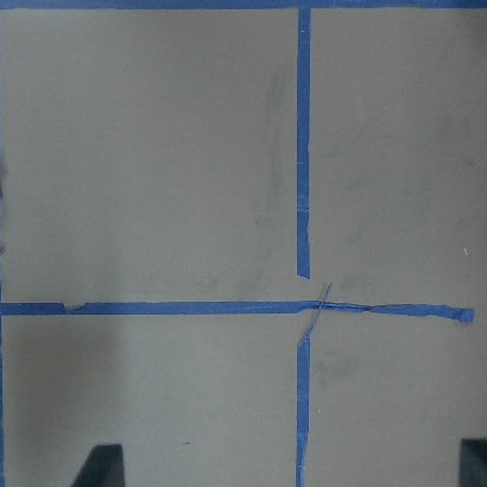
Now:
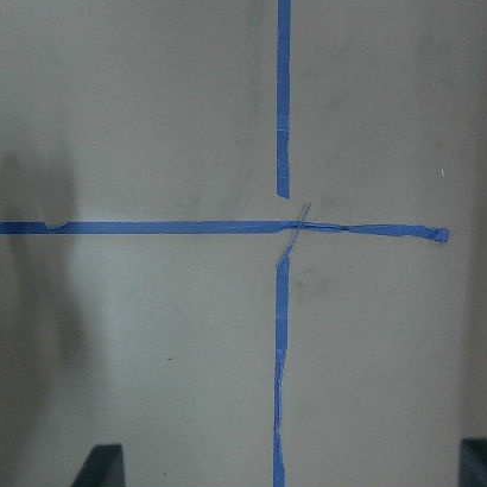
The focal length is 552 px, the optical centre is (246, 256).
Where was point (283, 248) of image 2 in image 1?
[304, 329]
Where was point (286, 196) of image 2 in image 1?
[307, 276]
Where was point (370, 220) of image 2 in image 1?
[392, 300]
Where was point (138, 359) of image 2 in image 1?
[155, 443]
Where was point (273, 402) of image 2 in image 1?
out of view
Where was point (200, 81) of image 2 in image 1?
[219, 163]
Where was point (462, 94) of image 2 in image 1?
[483, 173]
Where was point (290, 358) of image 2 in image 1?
[312, 442]
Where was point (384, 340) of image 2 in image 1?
[409, 423]
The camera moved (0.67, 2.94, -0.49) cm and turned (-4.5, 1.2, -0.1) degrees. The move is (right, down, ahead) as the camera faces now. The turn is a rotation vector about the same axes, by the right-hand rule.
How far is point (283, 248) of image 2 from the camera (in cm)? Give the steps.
In image 1: (304, 329)
Lens distortion: small
With the camera's turn undone = (304, 329) rotated by (4.5, -1.2, 0.1) degrees = (292, 285)
Parallax in y = 285 - 248 = 37 px
Pixels from centre = 285 - 256 = 29 px
Depth = (focal length * move down - pixels from centre * move ahead) / parallax = (552 * 2.94 - 29 * (-0.49)) / 37 = (1622.88 - (-14.21)) / 37 = 1637.09 / 37 = 44.2 cm
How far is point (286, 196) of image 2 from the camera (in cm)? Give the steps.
In image 1: (307, 276)
Lens distortion: small
With the camera's turn undone = (307, 276) rotated by (4.5, -1.2, 0.1) degrees = (295, 233)
Parallax in y = 233 - 196 = 37 px
Pixels from centre = 233 - 256 = -23 px
Depth = (focal length * move down - pixels from centre * move ahead) / parallax = (552 * 2.94 - (-23) * (-0.49)) / 37 = (1622.88 - 11.27) / 37 = 1611.61 / 37 = 43.6 cm
